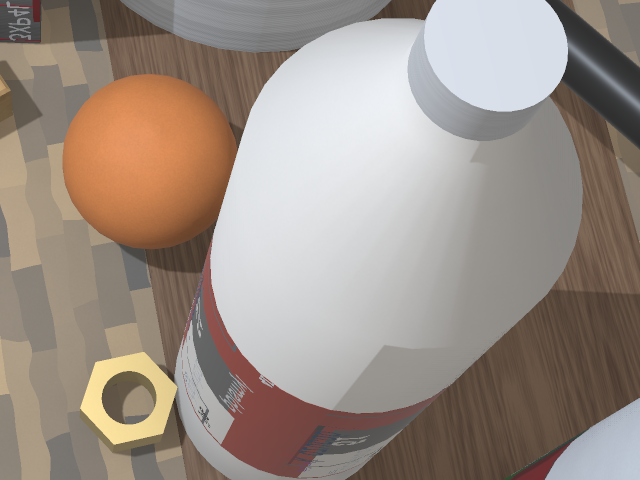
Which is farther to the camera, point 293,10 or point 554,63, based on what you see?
point 293,10

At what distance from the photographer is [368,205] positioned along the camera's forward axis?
1.133 ft

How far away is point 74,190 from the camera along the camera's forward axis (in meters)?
0.570

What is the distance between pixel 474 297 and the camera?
36.2 centimetres

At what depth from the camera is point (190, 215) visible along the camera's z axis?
22.33 inches

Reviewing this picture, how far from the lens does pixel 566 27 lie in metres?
0.548

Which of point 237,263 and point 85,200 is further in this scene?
point 85,200

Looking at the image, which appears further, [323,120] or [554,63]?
[323,120]

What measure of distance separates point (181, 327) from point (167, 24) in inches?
5.03

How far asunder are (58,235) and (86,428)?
0.256 ft

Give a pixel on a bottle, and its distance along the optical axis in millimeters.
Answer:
[378,235], 349 millimeters

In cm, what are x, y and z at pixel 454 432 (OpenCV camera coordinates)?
(5.3, 7.6, 60.8)

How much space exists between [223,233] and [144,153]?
14.7cm

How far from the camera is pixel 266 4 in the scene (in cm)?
60.0

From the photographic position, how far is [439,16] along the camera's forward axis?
311 millimetres

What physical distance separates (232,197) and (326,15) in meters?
0.245

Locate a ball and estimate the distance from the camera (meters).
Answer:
[149, 161], 0.554 meters

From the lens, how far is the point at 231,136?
58.1 cm

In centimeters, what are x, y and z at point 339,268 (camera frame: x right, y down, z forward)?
(0.5, 0.7, 35.9)
